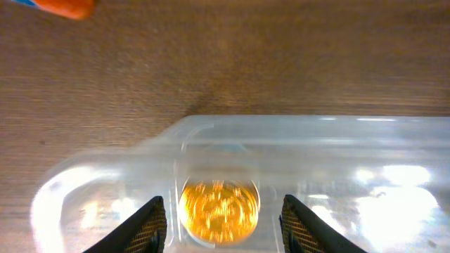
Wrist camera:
- Before grasping the container at pixel x=361, y=165, does the gripper need to go left?
Options: No | Yes
- No
- how far left or right do the fingers have to go to be in line with the gold-lidded jar
- Left: 2 millimetres
- Would moving the gripper 91 millimetres in its pointing direction leave it still before the container at pixel x=361, y=165?
Options: Yes | No
- No
